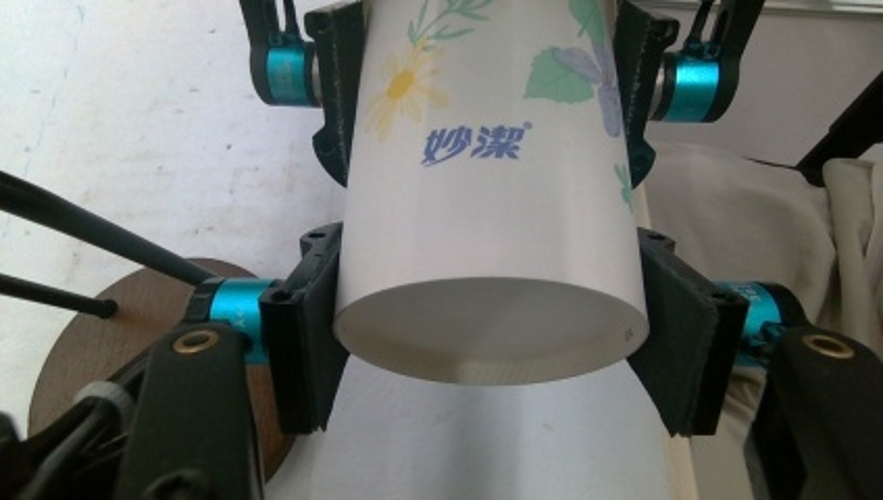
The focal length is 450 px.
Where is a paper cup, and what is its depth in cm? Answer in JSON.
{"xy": [492, 290], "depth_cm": 6.5}
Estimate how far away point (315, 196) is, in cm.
22.0
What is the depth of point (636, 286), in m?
0.07
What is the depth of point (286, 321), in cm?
7.1
